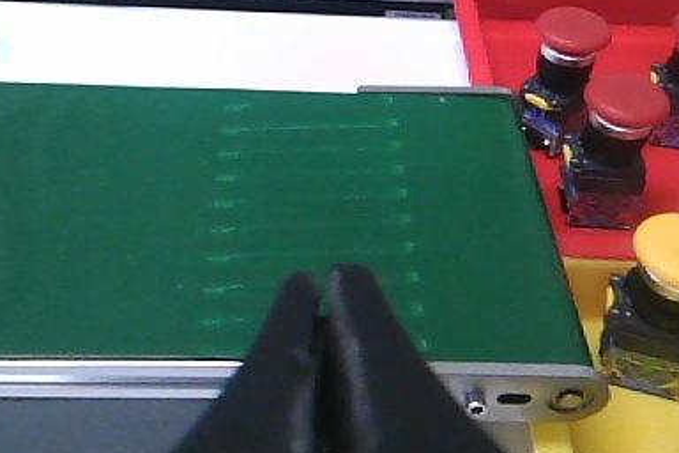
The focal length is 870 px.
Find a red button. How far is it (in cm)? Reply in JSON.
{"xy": [570, 30], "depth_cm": 44.6}
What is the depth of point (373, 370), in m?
0.086
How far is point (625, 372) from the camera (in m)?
0.366
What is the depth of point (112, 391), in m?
0.300
